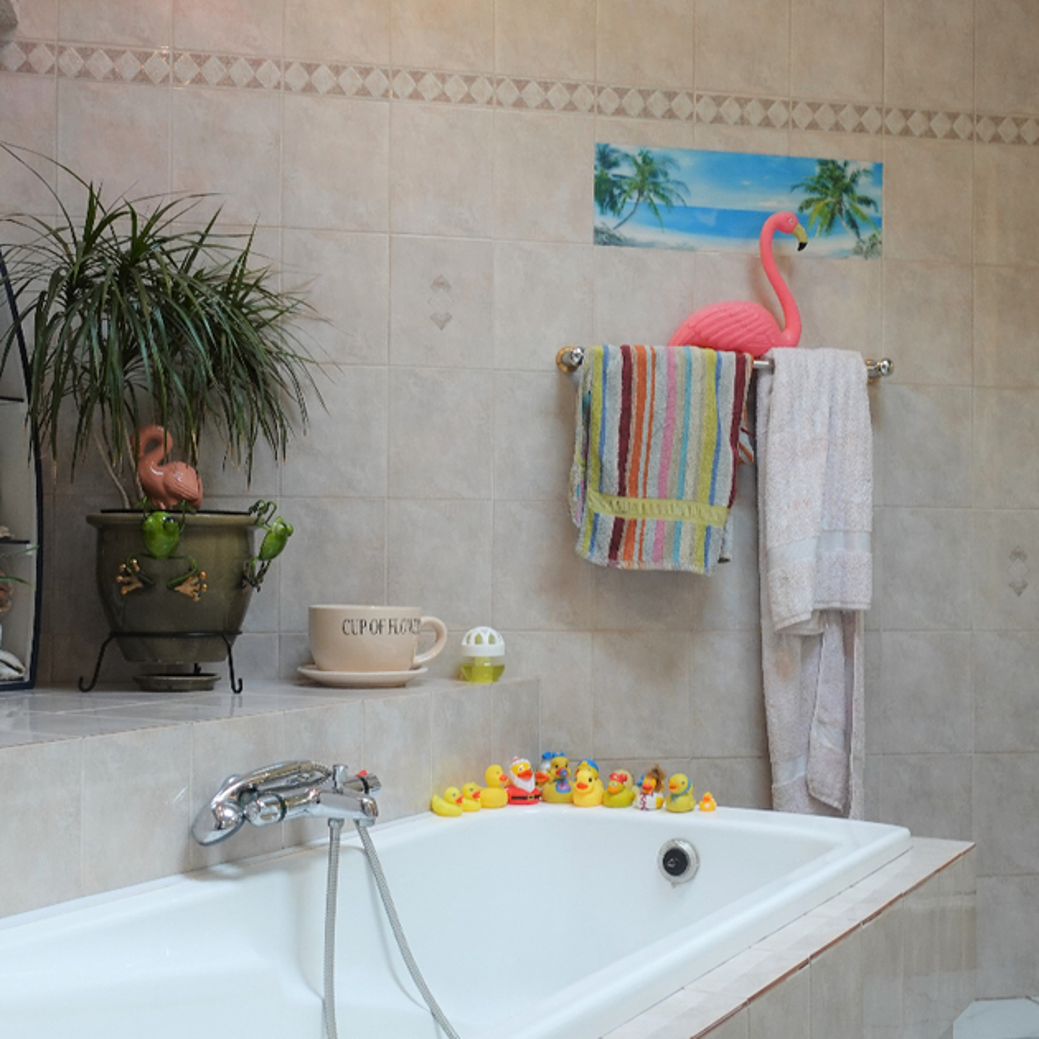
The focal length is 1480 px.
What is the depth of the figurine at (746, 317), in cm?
286.7
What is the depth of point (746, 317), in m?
2.820
